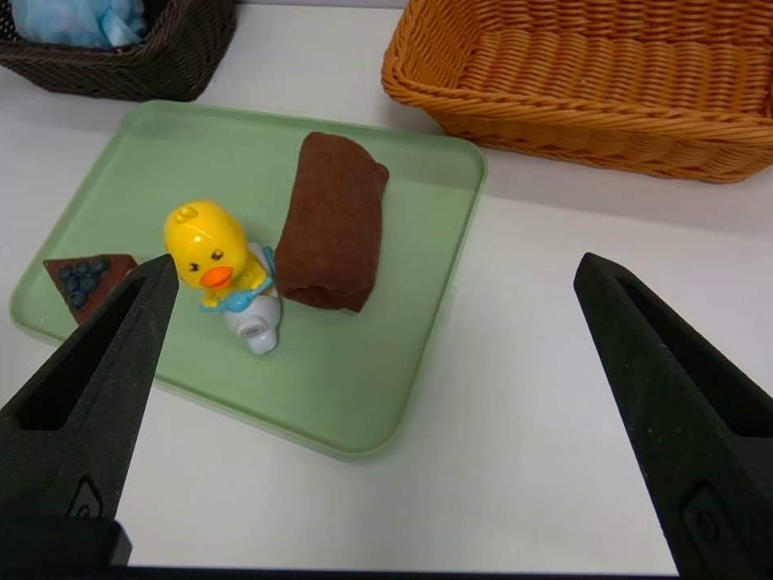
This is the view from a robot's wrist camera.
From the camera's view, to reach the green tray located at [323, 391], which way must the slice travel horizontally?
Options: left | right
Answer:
right
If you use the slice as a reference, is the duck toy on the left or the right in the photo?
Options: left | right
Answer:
right
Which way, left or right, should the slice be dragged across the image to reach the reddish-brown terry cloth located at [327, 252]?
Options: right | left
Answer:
right
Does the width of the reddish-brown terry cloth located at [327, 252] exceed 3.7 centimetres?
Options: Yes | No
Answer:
Yes
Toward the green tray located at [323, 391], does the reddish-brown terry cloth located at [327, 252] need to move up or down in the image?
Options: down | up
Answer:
down
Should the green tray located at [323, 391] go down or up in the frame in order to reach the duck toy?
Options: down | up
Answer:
up
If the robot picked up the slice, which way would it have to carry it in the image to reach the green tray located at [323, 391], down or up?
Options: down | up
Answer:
down
